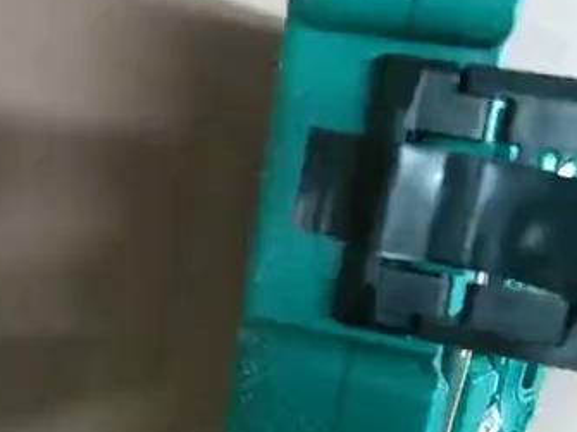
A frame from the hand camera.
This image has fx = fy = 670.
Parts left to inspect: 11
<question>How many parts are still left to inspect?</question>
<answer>11 parts</answer>
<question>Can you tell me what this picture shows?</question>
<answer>It is a close-up of a black plastic latch-like part on a glossy green object, with a blurry brownish area filling the left side.</answer>
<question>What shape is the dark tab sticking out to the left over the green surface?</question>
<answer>It is roughly rectangular.</answer>
<question>Is pixel (576,4) more remote from the camera than pixel (343,358)? Yes or no?</question>
<answer>Yes.</answer>
<question>From the camera, how far is the dark latch block @ (481,226)?</question>
<answer>Approx. 112 millimetres.</answer>
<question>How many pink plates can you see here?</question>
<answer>There are no pink plates in view.</answer>
